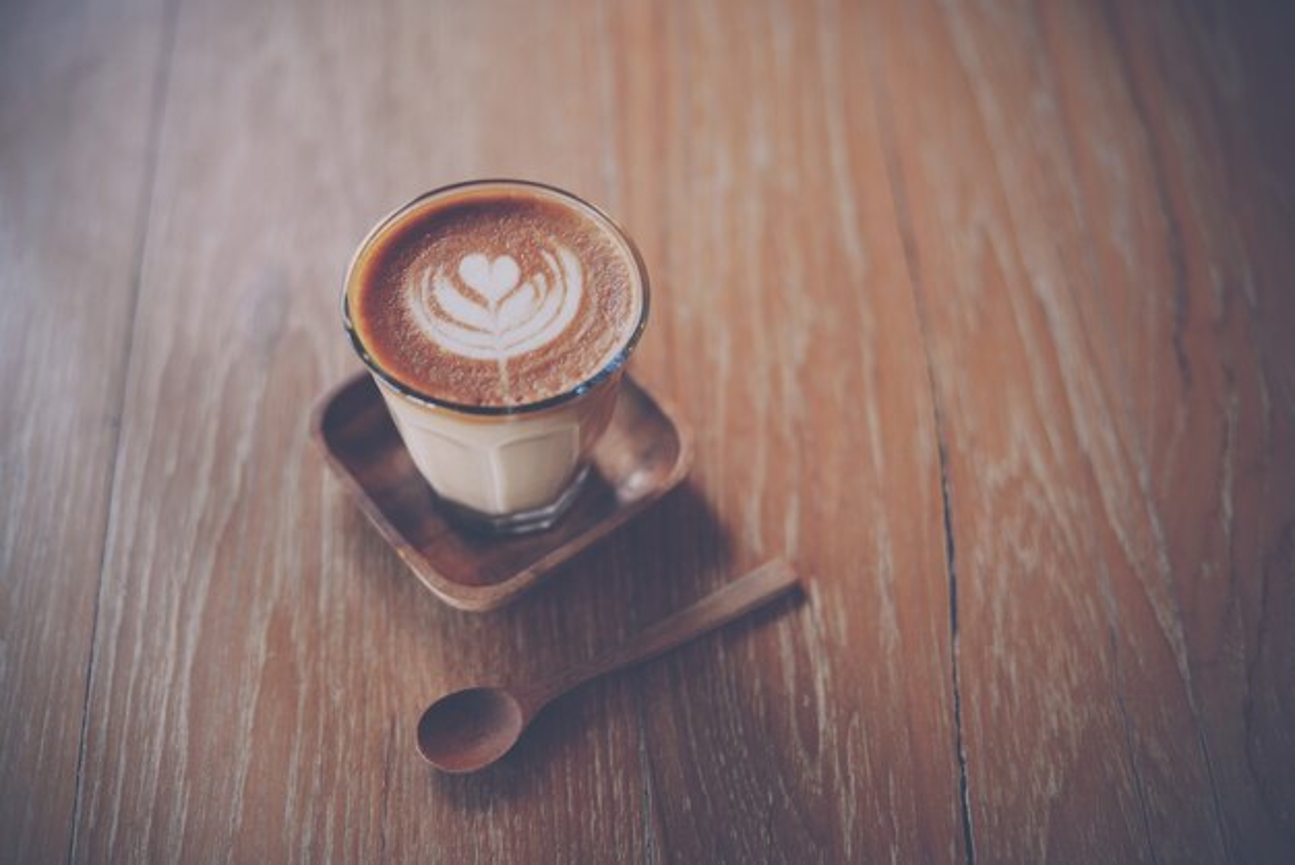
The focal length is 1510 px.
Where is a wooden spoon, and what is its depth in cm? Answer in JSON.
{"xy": [514, 708], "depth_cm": 45.1}
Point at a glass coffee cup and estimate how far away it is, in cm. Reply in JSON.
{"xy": [505, 334], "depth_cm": 44.0}
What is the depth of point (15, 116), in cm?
55.7
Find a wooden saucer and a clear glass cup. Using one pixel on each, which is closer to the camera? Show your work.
Wooden saucer: pixel (472, 555), depth ≈ 47.3 cm
Clear glass cup: pixel (503, 437), depth ≈ 42.8 cm
Comparison: 42.8 < 47.3
Closer: clear glass cup
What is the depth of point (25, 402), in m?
0.502
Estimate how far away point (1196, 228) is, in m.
0.559
